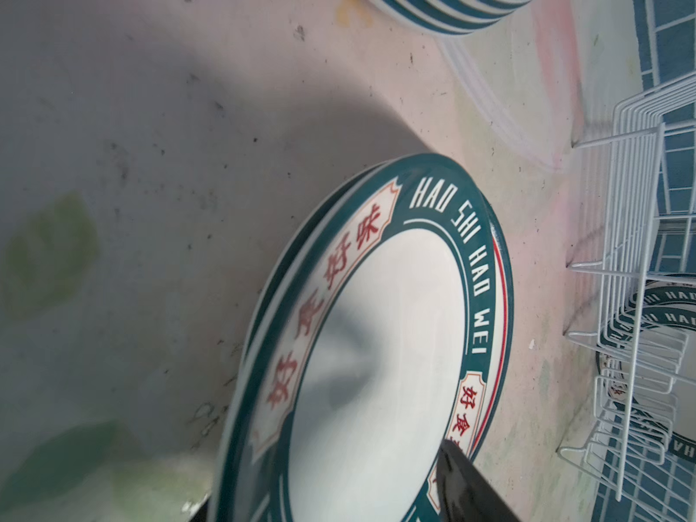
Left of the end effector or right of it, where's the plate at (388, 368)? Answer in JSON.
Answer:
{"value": "right"}
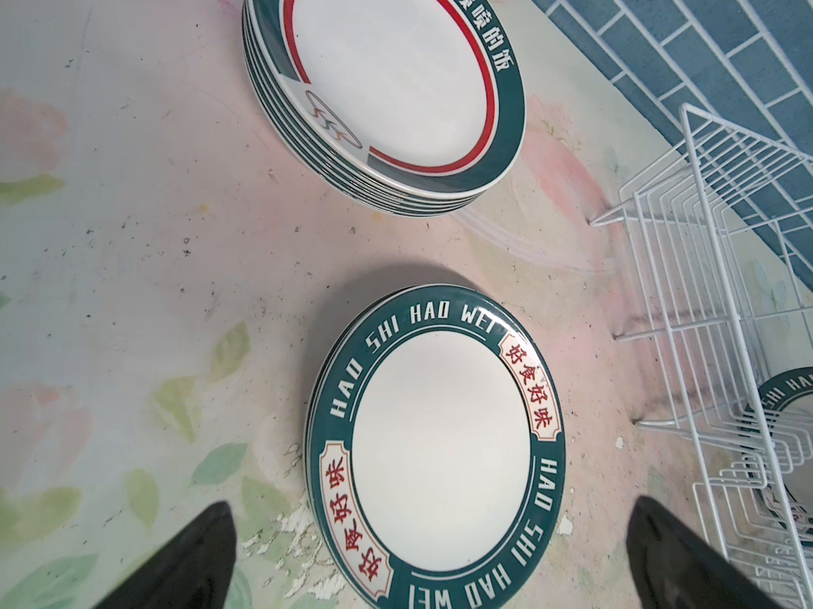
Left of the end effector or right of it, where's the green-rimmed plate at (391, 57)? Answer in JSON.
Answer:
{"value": "left"}
